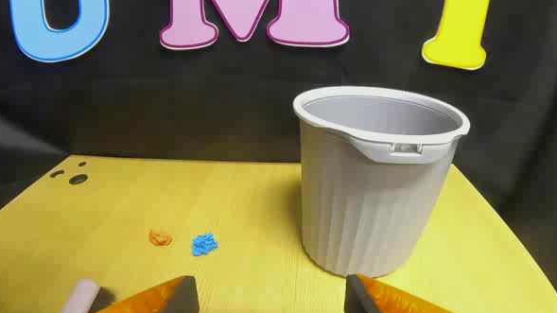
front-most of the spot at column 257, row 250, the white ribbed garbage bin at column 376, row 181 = the white ribbed garbage bin at column 376, row 181
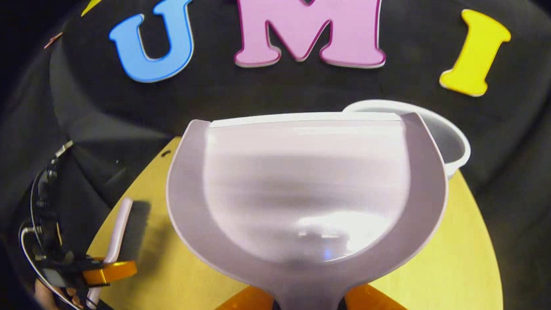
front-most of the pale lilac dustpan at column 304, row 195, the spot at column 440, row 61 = the pale lilac dustpan at column 304, row 195
